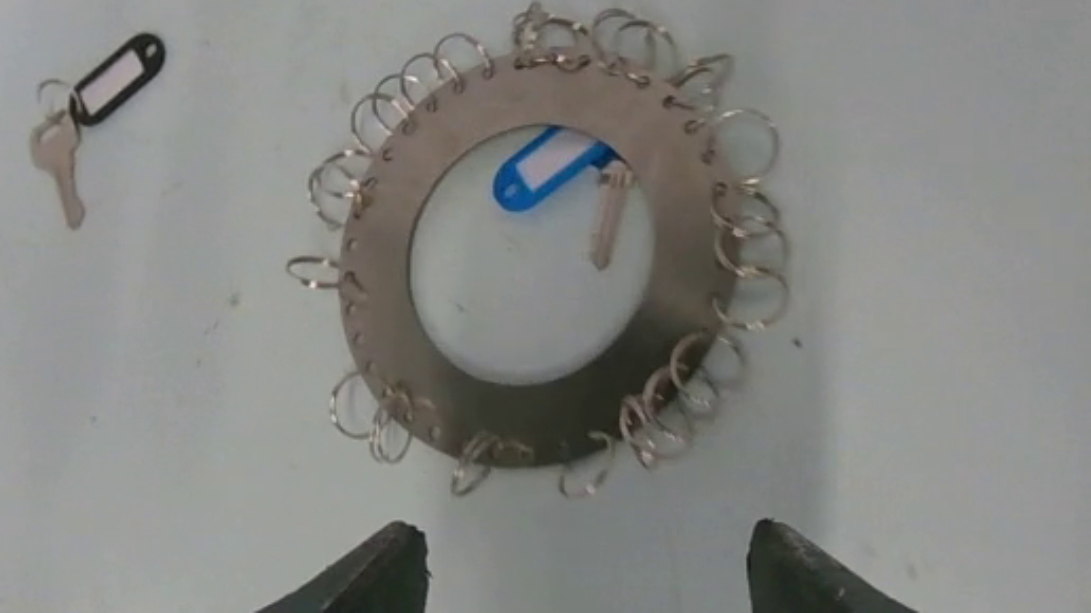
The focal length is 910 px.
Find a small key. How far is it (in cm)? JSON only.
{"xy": [618, 178], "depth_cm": 29.7}
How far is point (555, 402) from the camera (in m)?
0.289
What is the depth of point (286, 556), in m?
0.312
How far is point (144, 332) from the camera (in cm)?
34.4
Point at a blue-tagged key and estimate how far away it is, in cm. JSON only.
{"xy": [561, 153], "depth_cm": 30.1}
